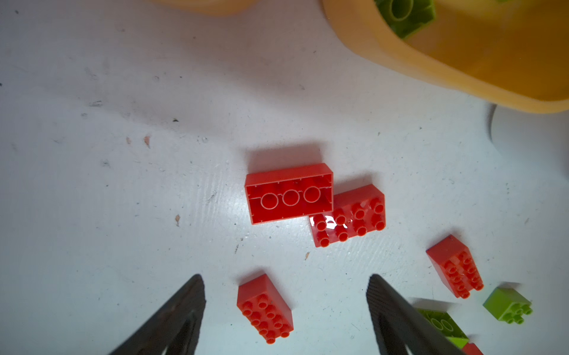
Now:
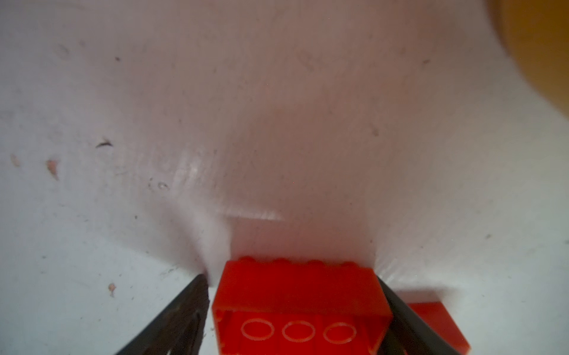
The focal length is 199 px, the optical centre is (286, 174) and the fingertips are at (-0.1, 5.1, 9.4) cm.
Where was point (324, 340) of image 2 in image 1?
[305, 201]
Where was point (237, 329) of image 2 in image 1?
[259, 202]
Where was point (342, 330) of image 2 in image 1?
[313, 192]
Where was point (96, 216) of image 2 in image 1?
[169, 167]
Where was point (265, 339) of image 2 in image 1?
[274, 207]
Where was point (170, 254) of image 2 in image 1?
[211, 184]
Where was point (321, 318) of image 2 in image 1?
[300, 185]
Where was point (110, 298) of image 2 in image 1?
[177, 227]
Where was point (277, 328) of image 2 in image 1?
[279, 198]
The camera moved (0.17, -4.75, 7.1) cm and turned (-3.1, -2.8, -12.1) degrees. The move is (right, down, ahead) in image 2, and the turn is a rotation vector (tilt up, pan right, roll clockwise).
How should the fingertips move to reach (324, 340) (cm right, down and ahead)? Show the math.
In image 1: (305, 201)
Lens distortion: small
With the camera's turn undone = (305, 201) rotated by (3.1, 2.8, 12.1) degrees = (310, 195)
Parallax in y = 195 - 340 = -145 px
Pixels from centre = 195 - 174 = 21 px
Depth = (focal length * move down - pixels from centre * move ahead) / parallax = (199 * (-4.75) - 21 * 7.1) / (-145) = (-945.25 - 149.1) / (-145) = -1094.35 / (-145) = 7.5 cm
Right of the camera ≈ 1.5 cm
Down from the camera ≈ 5.9 cm
From the fingertips = (right, down, depth) - fingertips = (1.5, 5.9, 7.5) - (-0.1, 5.1, 9.4) = (1.6, 0.8, -1.9) cm
Is that point where the fingertips would close? yes
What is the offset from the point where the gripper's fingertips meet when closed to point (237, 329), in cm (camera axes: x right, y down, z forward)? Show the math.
In image 1: (259, 202)
Lens distortion: small
With the camera's turn undone = (259, 202) rotated by (3.1, 2.8, 12.1) degrees = (265, 186)
Parallax in y = 186 - 329 = -143 px
Pixels from centre = 186 - 174 = 12 px
Depth = (focal length * move down - pixels from centre * move ahead) / parallax = (199 * (-4.75) - 12 * 7.1) / (-143) = (-945.25 - 85.2) / (-143) = -1030.45 / (-143) = 7.2 cm
Right of the camera ≈ -1.8 cm
Down from the camera ≈ 5.3 cm
From the fingertips = (right, down, depth) - fingertips = (-1.8, 5.3, 7.2) - (-0.1, 5.1, 9.4) = (-1.7, 0.2, -2.2) cm
Is that point where the fingertips would close? yes
